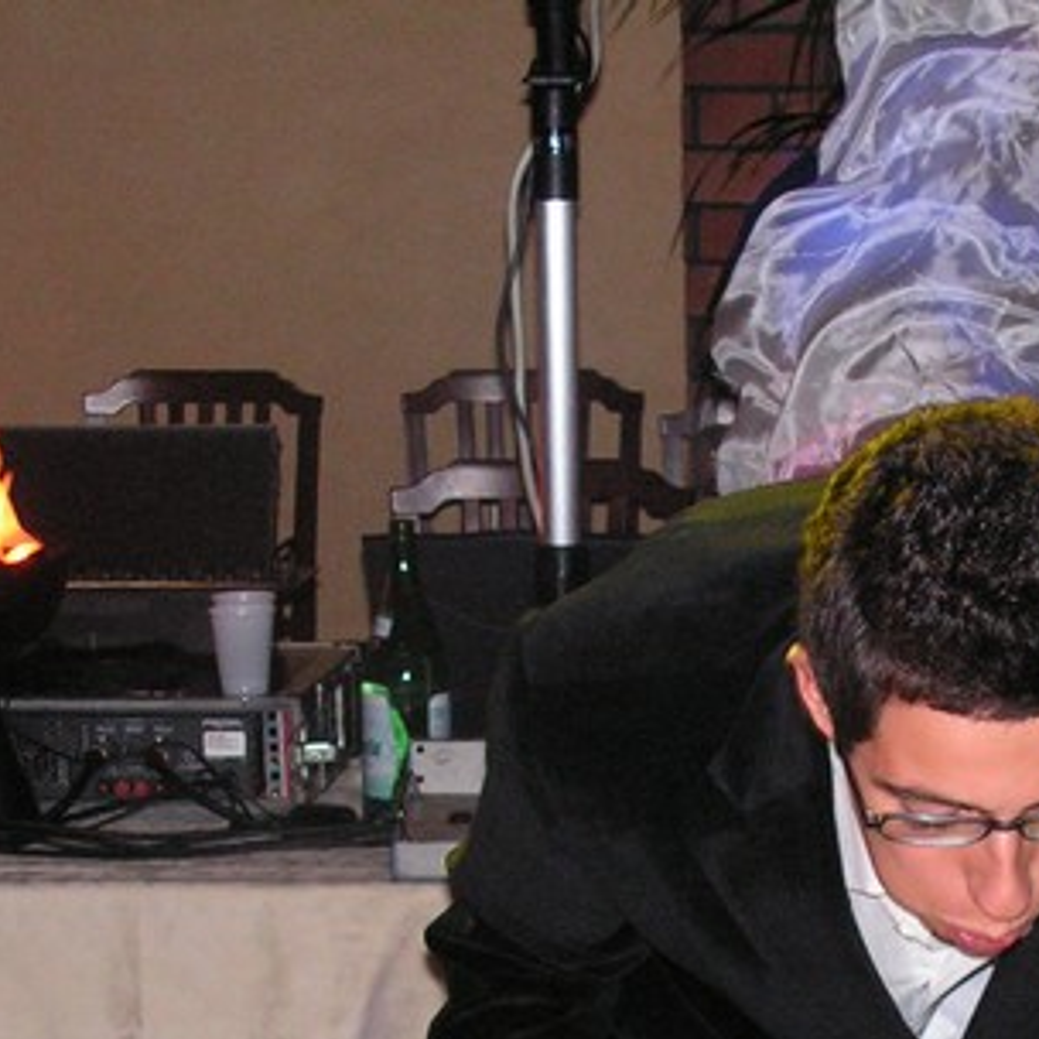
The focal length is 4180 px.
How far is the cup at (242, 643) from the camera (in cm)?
420.0
